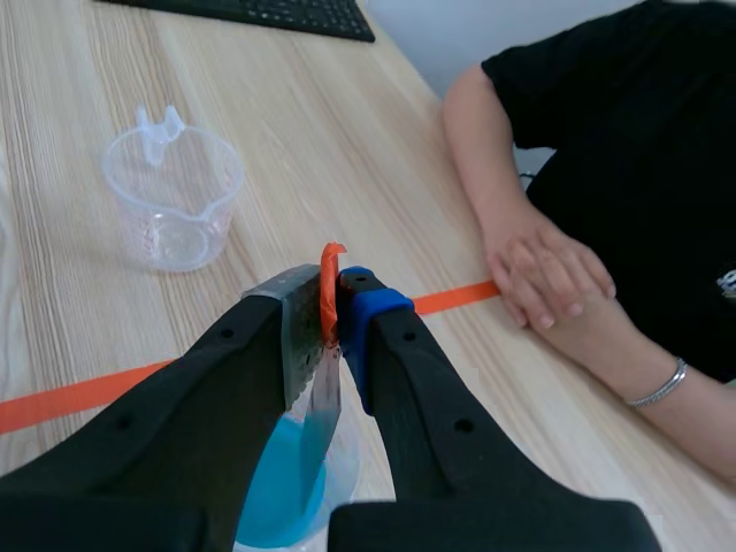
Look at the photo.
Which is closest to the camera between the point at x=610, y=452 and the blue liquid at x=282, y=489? the blue liquid at x=282, y=489
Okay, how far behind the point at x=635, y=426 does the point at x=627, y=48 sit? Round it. approx. 7 cm
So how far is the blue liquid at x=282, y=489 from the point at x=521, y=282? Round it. approx. 29 cm
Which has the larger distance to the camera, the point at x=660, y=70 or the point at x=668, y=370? the point at x=660, y=70
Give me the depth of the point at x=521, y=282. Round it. approx. 45 cm
